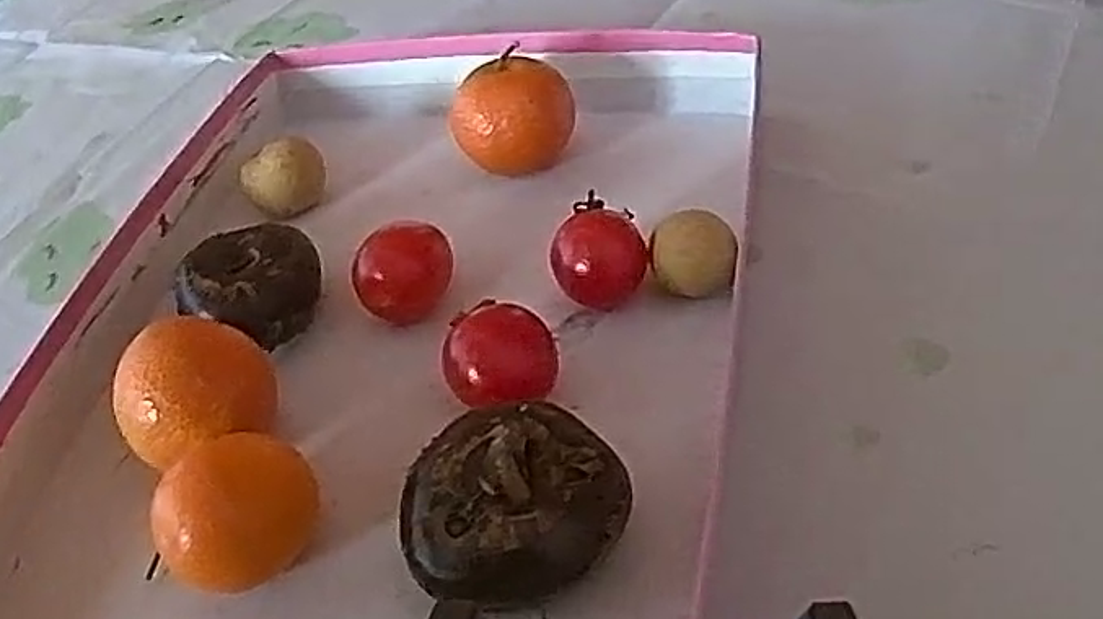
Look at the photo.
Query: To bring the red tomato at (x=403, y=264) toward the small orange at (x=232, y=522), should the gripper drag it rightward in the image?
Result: no
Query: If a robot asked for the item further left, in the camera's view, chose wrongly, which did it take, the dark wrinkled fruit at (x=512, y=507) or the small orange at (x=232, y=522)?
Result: the dark wrinkled fruit
